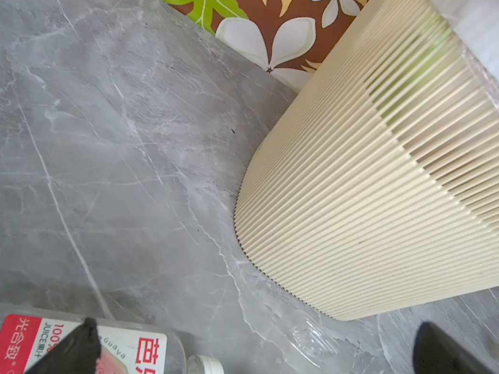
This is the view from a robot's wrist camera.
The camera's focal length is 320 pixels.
What's the left-right, up-down, front-back correction to get the jaws on the guava-juice bottle at (x=140, y=370)?
1. 6.8 cm to the left, 10.4 cm down, 5.6 cm forward
2. 6.8 cm to the right, 10.4 cm down, 5.6 cm forward
3. 6.8 cm to the right, 10.4 cm up, 5.6 cm forward
4. 6.8 cm to the left, 10.4 cm up, 5.6 cm forward
Answer:
1
